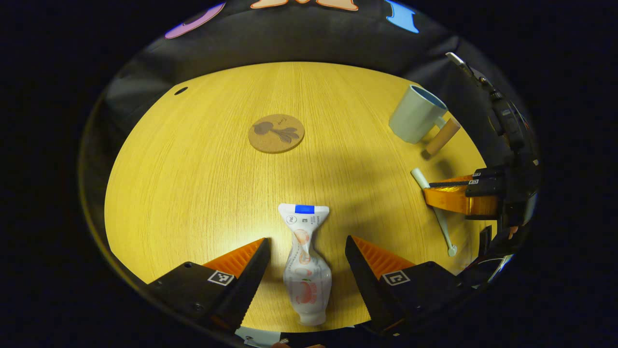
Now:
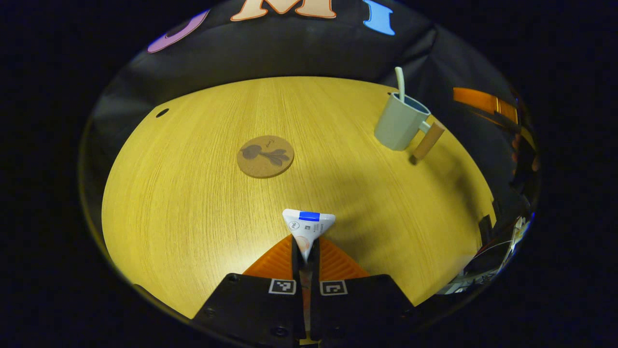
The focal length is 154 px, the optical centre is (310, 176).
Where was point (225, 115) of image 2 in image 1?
[242, 94]
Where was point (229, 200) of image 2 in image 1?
[234, 172]
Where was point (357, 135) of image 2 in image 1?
[371, 122]
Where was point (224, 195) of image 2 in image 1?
[231, 167]
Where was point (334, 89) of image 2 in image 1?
[353, 77]
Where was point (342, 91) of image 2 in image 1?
[362, 80]
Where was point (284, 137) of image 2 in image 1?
[297, 117]
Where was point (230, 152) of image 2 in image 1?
[242, 127]
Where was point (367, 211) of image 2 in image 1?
[369, 197]
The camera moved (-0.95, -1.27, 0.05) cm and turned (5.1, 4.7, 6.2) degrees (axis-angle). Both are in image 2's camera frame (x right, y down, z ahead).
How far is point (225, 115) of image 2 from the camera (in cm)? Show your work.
Same point in image 1: (242, 94)
Lens distortion: too large to triangulate
Depth: about 28.2 cm
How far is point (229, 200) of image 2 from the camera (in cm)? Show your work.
Same point in image 1: (234, 172)
Lens distortion: too large to triangulate
Depth: about 17.7 cm
